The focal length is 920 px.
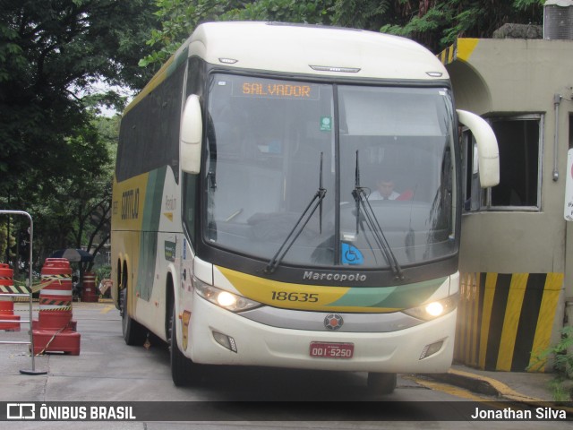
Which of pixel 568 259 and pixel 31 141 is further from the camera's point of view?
pixel 31 141

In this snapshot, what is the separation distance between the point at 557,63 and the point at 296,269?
18.0ft

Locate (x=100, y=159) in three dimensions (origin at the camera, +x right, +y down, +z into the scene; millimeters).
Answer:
(-7302, -2164, 36281)

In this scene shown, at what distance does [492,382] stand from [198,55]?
4.79 metres

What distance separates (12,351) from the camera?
12883 mm

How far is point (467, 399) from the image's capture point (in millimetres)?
9906

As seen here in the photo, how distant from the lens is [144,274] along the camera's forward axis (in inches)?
490

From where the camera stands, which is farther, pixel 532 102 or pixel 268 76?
pixel 532 102

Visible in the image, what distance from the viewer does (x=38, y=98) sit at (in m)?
27.6

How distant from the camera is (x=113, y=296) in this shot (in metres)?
16.4

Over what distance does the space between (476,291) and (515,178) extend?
153cm

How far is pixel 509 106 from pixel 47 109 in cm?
1915

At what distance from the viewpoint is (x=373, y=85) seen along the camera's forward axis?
8.77 meters

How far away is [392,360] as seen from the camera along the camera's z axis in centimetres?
813

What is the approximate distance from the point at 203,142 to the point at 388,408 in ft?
10.5

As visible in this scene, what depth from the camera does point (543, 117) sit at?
11.6 metres

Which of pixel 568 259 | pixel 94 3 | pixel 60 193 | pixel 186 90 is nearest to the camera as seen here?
pixel 186 90

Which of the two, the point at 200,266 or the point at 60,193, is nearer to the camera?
the point at 200,266

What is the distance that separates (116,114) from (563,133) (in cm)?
2383

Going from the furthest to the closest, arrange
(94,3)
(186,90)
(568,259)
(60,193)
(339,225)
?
1. (60,193)
2. (94,3)
3. (568,259)
4. (186,90)
5. (339,225)

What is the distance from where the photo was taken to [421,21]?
50.1ft

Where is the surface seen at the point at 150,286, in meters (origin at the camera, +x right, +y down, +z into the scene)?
(-1.74, 0.91, 11.84)

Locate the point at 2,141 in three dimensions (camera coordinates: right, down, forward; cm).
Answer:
(-779, -203, 2531)
